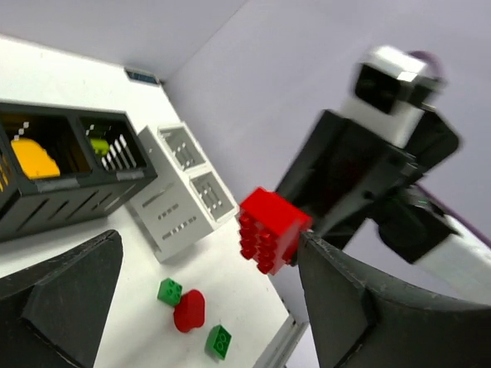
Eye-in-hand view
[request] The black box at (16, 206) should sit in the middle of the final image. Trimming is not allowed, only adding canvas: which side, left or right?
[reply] left
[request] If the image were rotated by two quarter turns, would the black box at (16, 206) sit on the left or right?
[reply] right
